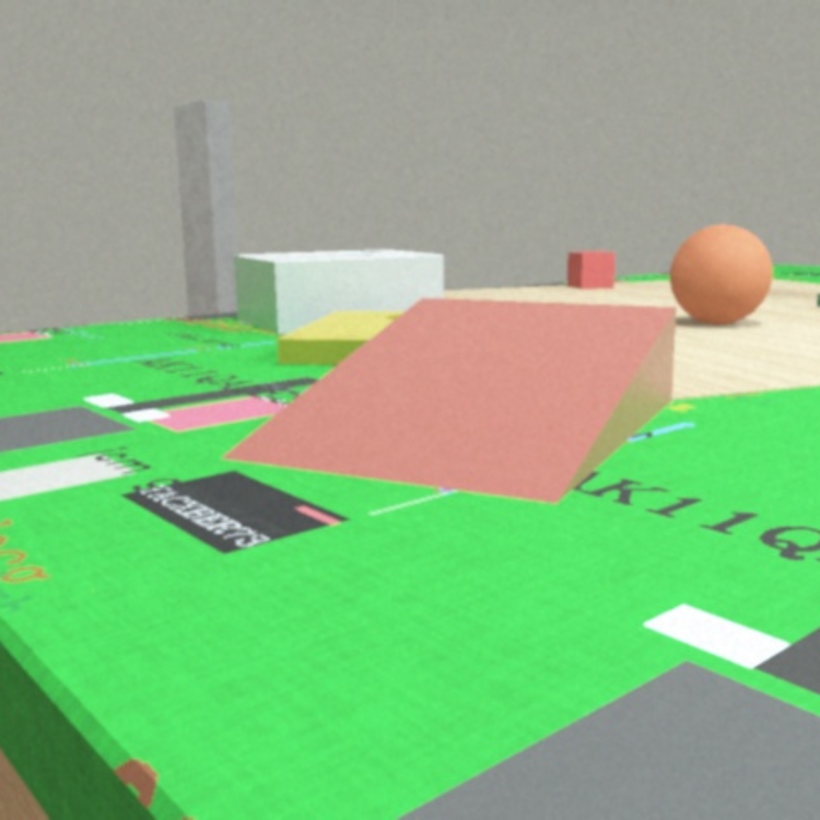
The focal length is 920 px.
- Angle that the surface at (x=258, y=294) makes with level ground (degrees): 90
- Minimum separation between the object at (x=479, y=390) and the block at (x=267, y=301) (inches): 6
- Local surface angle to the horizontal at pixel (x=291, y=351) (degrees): 90
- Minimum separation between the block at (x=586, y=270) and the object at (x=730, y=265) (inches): 8
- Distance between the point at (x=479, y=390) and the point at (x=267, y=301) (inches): 11
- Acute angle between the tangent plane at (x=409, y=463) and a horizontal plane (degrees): 15
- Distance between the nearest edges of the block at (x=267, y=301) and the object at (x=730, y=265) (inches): 5
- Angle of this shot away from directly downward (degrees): 78
